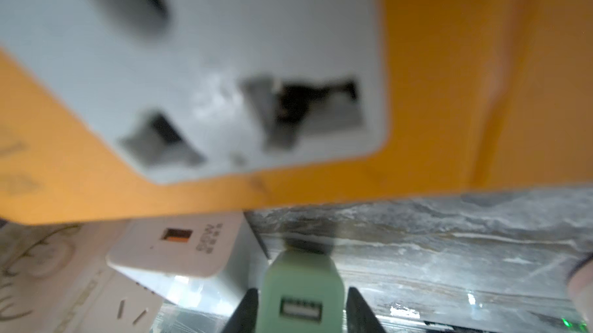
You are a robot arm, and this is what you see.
Judging by the wrist camera, the tool tip reaches alignment with the white charger seen at [197, 258] by moving up.
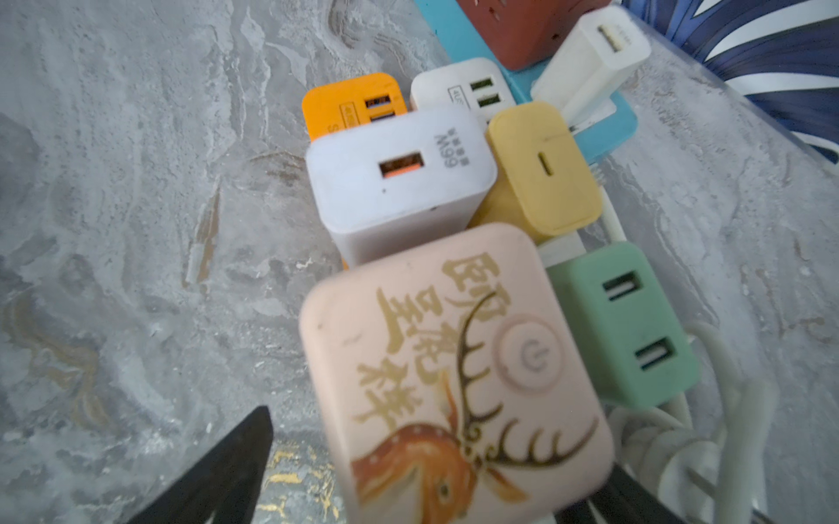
Judging by the wrist camera, the tool tip reaches alignment with the white plug seen at [604, 49] by moving up.
